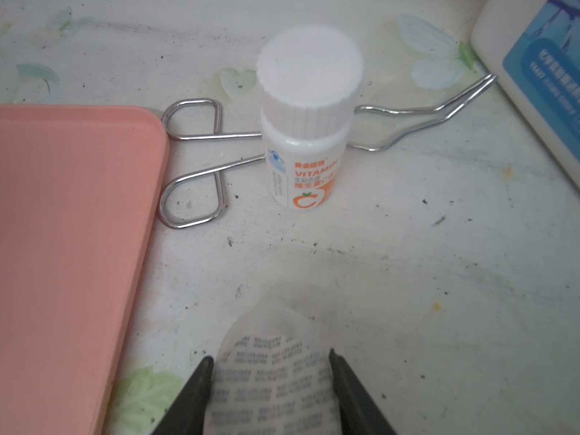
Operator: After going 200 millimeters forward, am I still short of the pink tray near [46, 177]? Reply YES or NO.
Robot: NO
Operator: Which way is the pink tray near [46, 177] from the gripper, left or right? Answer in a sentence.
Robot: To line up with the pink tray near [46, 177], the gripper must shift left.
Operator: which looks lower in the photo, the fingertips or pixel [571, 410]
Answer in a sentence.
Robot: In the photo, pixel [571, 410] appears lower than the fingertips.
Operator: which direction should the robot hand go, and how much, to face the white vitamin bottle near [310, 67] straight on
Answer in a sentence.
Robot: To face the white vitamin bottle near [310, 67] head-on, the hand should translate 13 millimeters right and 98 millimeters up.
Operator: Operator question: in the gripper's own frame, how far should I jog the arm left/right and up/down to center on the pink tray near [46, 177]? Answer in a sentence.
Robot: In the gripper's own frame, pointing the fingers straight at the pink tray near [46, 177] calls for a shift of 173 millimeters left and 38 millimeters up.
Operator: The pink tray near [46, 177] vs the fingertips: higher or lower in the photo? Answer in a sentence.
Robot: In the photo, the pink tray near [46, 177] appears higher than the fingertips.
